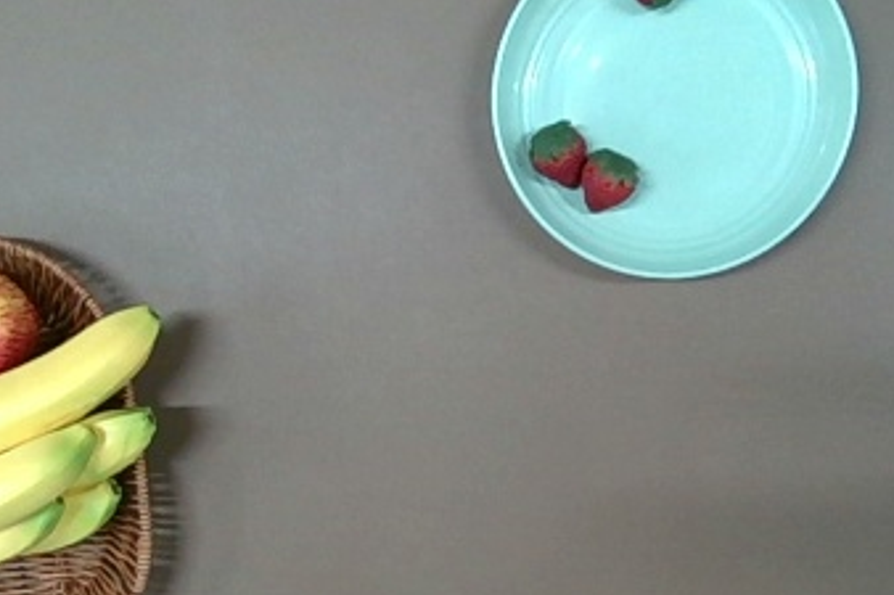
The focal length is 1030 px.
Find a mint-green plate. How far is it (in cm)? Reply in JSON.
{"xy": [728, 88], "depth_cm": 57.8}
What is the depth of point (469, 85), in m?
0.597
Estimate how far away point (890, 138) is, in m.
0.577
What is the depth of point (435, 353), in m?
0.618
